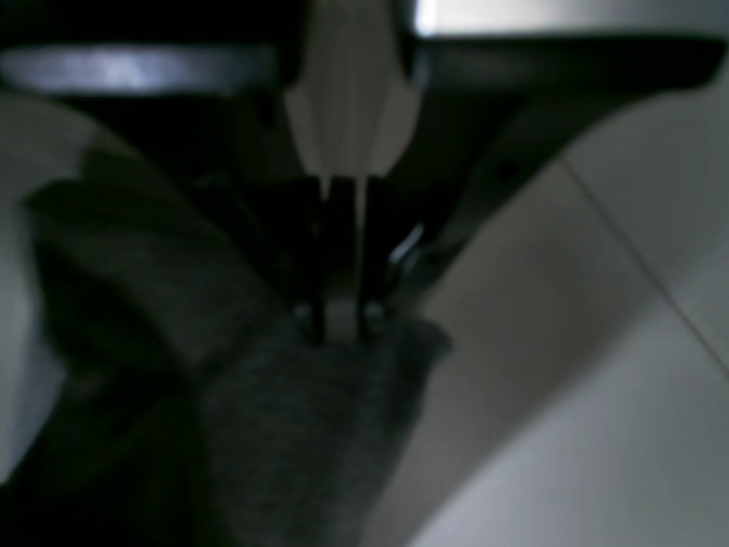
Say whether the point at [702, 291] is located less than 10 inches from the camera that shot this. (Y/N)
Y
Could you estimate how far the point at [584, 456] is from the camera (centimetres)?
17.1 centimetres.
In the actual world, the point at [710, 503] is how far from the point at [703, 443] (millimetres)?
Close to 26 millimetres.
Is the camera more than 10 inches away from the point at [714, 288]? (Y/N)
N
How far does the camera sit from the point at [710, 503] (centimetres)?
Approximately 16.5 centimetres.
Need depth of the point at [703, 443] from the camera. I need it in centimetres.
Around 16.3 centimetres.
